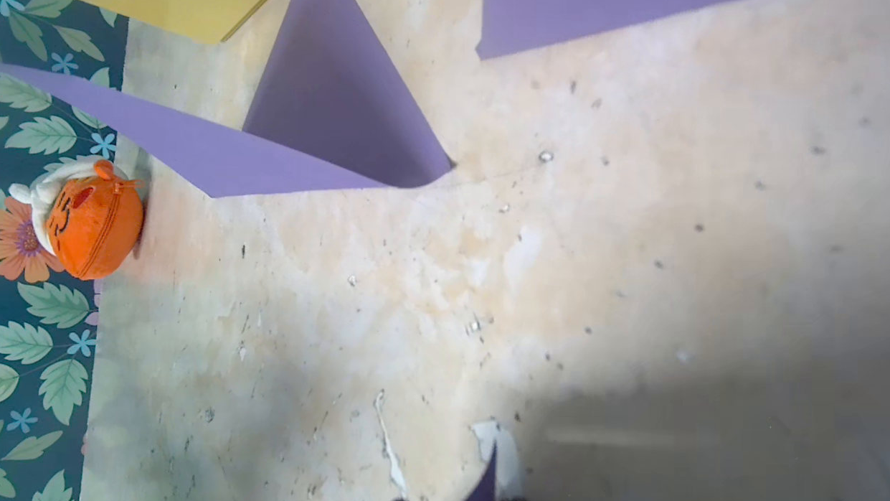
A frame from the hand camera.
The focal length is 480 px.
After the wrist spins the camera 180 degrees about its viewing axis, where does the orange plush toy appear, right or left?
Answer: right
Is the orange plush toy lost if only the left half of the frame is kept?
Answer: no
